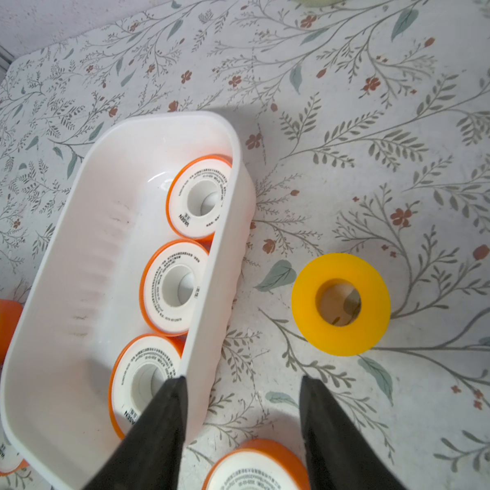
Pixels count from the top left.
Prompt: Using the camera axes x right, y down, z forward, what are the x, y, z coordinates of the plain yellow spool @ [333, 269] in m?
Response: [0.059, 0.018, 0.176]

